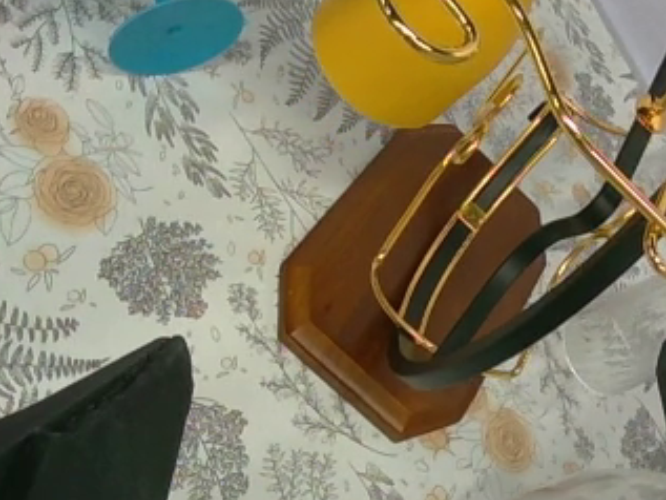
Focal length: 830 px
How far from the camera would you say the point at column 162, row 351 is?
(1) 0.141 meters
(2) 0.346 meters
(3) 0.221 meters
(4) 0.540 meters
Answer:
1
Work out whether the point at column 564, row 28 or the point at column 179, row 379 is the more distant one.
(1) the point at column 179, row 379
(2) the point at column 564, row 28
Answer:
2
Can you tell how far the point at column 459, row 108 is from the camera?
(1) 0.593 meters
(2) 0.895 meters
Answer:
1
need distance the point at column 564, row 28 to the point at column 179, row 379
(1) 0.640 meters
(2) 0.914 meters
(3) 1.304 meters
Answer:
1
Say the depth of the point at column 538, row 400.
(1) 1.116 meters
(2) 0.765 meters
(3) 0.524 meters
Answer:
3
how far is it the point at column 78, row 106 to the point at column 459, row 108
(1) 0.267 meters
(2) 0.531 meters
(3) 1.057 meters
Answer:
1
Let me know the depth of the point at column 643, row 316.
(1) 1.127 meters
(2) 0.564 meters
(3) 0.282 meters
Answer:
2
Tell me the distance from the viewpoint to the point at column 78, row 106.
(1) 0.280 meters
(2) 0.456 meters
Answer:
2
